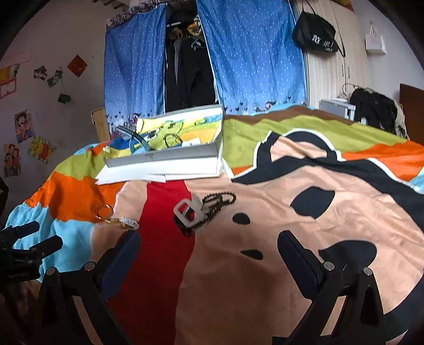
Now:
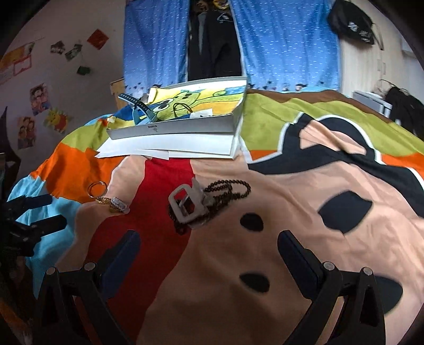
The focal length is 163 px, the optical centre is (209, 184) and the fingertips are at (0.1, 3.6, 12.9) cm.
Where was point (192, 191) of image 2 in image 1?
[191, 203]
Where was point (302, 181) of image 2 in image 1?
[275, 186]
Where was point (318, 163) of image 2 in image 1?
[287, 170]
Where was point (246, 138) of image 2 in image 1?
[226, 158]
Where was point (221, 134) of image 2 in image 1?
[207, 157]
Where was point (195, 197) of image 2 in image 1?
[195, 207]
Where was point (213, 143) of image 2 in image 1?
[202, 165]
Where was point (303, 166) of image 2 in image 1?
[275, 174]
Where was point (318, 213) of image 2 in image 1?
[291, 206]
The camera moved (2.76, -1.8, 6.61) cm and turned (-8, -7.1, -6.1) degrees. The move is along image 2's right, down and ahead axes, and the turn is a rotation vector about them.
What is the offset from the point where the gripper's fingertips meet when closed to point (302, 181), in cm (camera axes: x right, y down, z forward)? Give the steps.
Same point in image 1: (275, 186)
Lens distortion: large, but it has little effect on this depth
Without the rotation = (275, 186) rotated by (8, 7.1, 6.1) degrees = (301, 171)
Parallax in y = 171 - 181 = -10 px
Pixels from centre = 171 - 184 = -13 px
Depth = (focal length × move down - pixels from centre × move ahead) / parallax = (163 × (-1.8) - (-13) × 6.61) / (-10) = (-293.4 - (-85.93)) / (-10) = -207.47 / (-10) = 20.7 cm
Right of the camera ≈ 13.3 cm
Down from the camera ≈ -0.4 cm
From the fingertips = (right, down, depth) - fingertips = (13.3, -0.4, 20.7) - (0.1, 3.6, 12.9) = (13.2, -4.0, 7.8) cm
Would the fingertips close on that exact spot? no
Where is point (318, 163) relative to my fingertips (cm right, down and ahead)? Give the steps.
Same point in image 1: (287, 170)
Lens distortion: too large to triangulate
Depth by eye ≈ 23.9 cm
Right of the camera ≈ 19.3 cm
Down from the camera ≈ -3.7 cm
From the fingertips = (right, down, depth) - fingertips = (19.3, -3.7, 23.9) - (0.1, 3.6, 12.9) = (19.2, -7.3, 11.0) cm
Would the fingertips close on that exact spot? no
